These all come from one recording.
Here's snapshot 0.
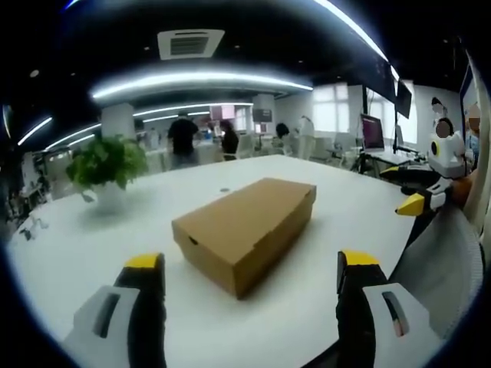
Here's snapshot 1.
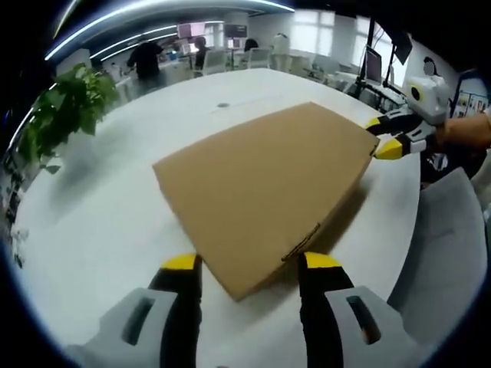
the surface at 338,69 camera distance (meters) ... 3.19
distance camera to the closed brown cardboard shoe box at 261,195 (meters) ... 0.12
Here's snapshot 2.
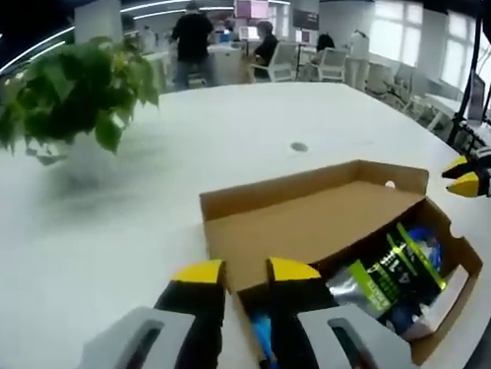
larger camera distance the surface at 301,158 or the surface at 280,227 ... surface at 301,158
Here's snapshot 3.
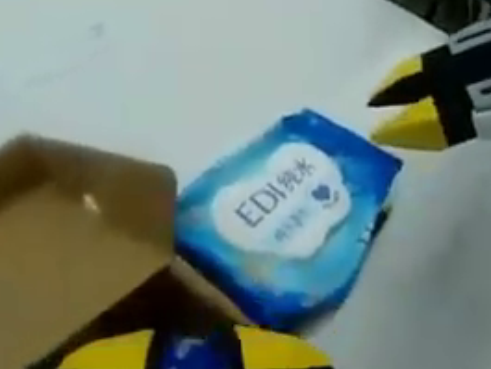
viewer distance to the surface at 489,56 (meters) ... 0.20
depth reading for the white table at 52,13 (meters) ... 0.42
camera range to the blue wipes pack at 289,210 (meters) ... 0.26
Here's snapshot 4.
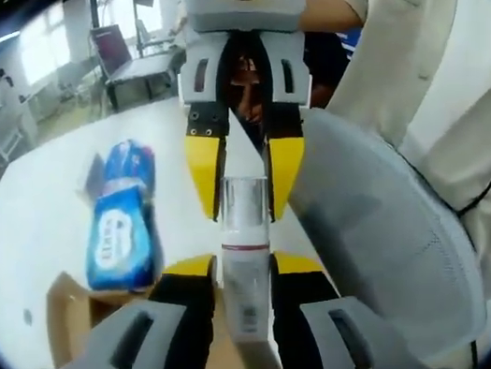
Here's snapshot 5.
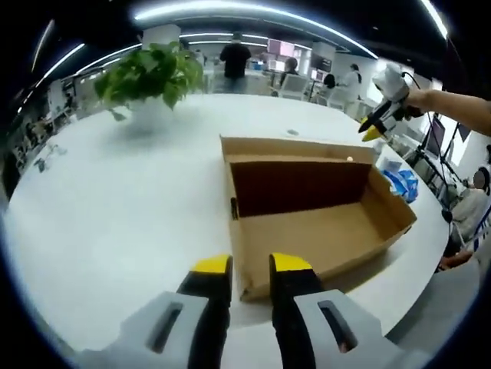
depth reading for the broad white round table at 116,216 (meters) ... 0.21
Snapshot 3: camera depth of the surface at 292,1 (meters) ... 0.54
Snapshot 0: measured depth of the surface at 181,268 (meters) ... 0.26
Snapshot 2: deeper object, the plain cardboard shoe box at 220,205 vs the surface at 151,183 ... surface at 151,183
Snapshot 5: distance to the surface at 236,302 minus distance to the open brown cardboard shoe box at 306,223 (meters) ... -0.10
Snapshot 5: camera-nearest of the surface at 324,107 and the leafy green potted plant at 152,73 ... leafy green potted plant at 152,73
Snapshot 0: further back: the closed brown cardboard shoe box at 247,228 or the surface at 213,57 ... surface at 213,57
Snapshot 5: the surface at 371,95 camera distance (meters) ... 3.38
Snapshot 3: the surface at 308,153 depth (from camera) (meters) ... 0.30
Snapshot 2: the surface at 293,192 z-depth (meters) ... 0.32
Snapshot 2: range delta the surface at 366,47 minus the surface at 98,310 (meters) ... 2.70
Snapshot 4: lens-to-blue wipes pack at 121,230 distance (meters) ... 0.26
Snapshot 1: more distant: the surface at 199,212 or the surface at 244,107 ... surface at 244,107
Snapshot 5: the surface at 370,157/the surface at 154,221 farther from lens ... surface at 370,157
